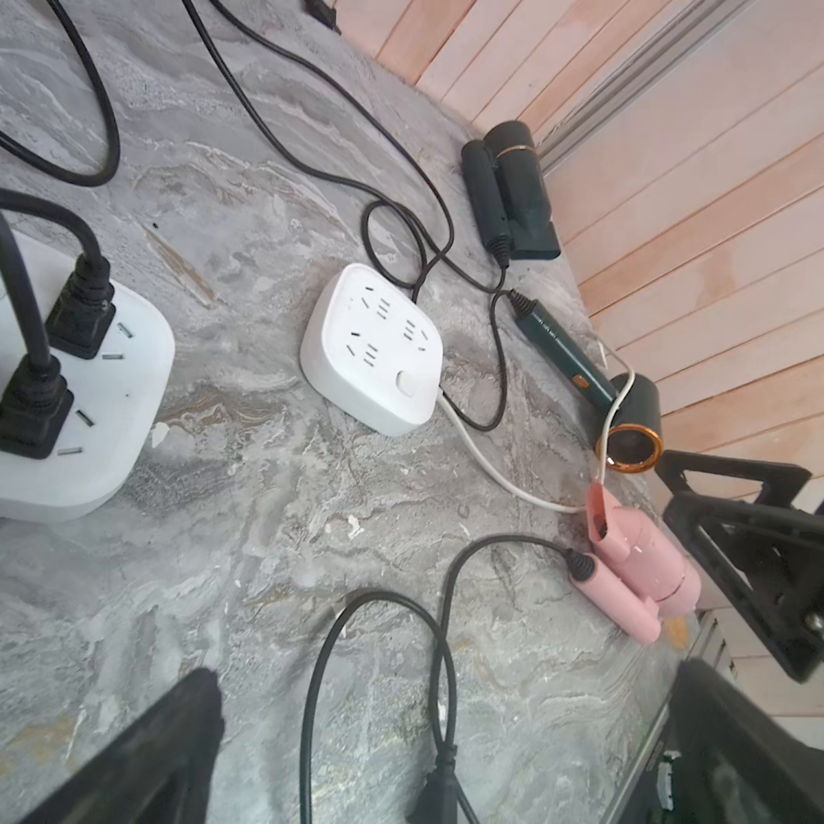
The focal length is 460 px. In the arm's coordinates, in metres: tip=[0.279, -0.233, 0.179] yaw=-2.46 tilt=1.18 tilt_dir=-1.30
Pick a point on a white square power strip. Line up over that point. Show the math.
White square power strip: at (371, 347)
Spot straight below the gripper: (180, 702)
Gap right in the picture ≈ 0.053 m
Gap up in the picture ≈ 0.188 m
Picture right, in the arm's axes = (cos(yaw), sin(yaw)) = (cos(-2.46), sin(-2.46)) = (-0.777, -0.630)
Picture up, in the arm's axes = (-sin(yaw), cos(yaw)) = (0.630, -0.777)
Move = gap right × picture right + gap up × picture up = 0.053 × (-0.777, -0.630) + 0.188 × (0.630, -0.777) = (0.077, -0.179) m
Goal = tip + move = (0.279, -0.233) + (0.077, -0.179) = (0.356, -0.412) m
Length of the move = √(0.077² + (-0.179)²) = 0.195 m
Lined up before the move (within 0.02 m)? 0.195 ≥ 0.02, so no
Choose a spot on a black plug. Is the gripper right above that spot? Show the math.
Black plug: at (439, 799)
Spot straight below the gripper: (180, 702)
Gap right in the picture ≈ 0.137 m
Gap up in the picture ≈ -0.041 m
Picture right, in the arm's axes = (cos(yaw), sin(yaw)) = (cos(-2.46), sin(-2.46)) = (-0.777, -0.630)
Picture up, in the arm's axes = (-sin(yaw), cos(yaw)) = (0.630, -0.777)
Move = gap right × picture right + gap up × picture up = 0.137 × (-0.777, -0.630) + (-0.041) × (0.630, -0.777) = (-0.132, -0.054) m
Goal = tip + move = (0.279, -0.233) + (-0.132, -0.054) = (0.147, -0.287) m
Length of the move = √((-0.132)² + (-0.054)²) = 0.143 m
Lined up (within 0.02 m)? 0.143 ≥ 0.02, so no
